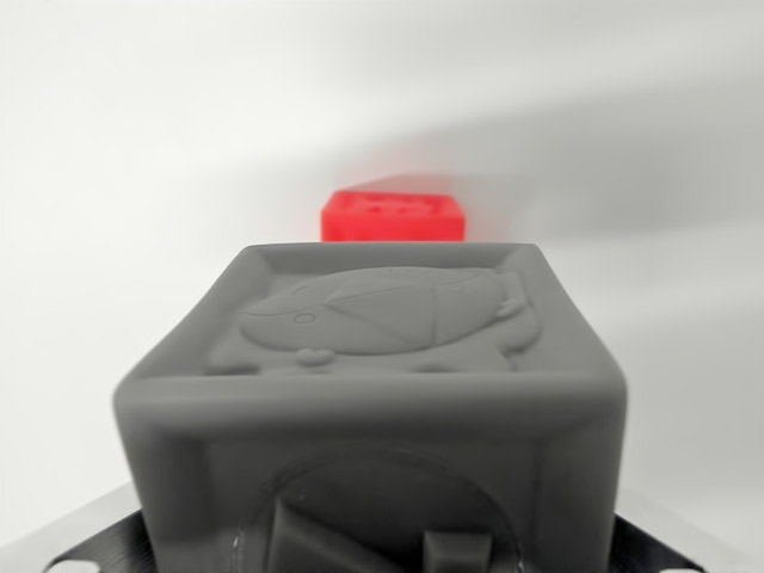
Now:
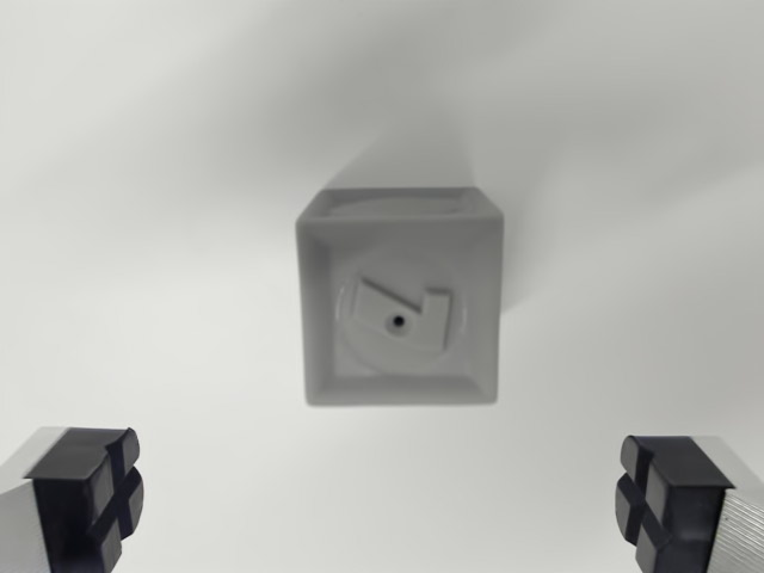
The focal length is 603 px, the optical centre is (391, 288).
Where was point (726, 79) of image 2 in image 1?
out of view
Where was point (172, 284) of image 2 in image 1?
out of view
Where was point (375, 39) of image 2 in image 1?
out of view
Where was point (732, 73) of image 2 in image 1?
out of view
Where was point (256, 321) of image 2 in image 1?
out of view
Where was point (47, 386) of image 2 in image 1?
out of view
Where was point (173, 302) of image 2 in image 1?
out of view
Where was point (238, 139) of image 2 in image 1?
out of view
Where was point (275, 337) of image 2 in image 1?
out of view
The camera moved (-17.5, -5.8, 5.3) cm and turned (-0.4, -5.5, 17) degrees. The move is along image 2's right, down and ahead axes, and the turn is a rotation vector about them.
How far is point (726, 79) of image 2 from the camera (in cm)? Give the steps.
Match in image 1: out of view, so can't triangulate
Depth by eye ≈ 19.2 cm
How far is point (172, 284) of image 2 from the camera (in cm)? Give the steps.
Match in image 1: out of view, so can't triangulate
Depth by eye ≈ 21.6 cm
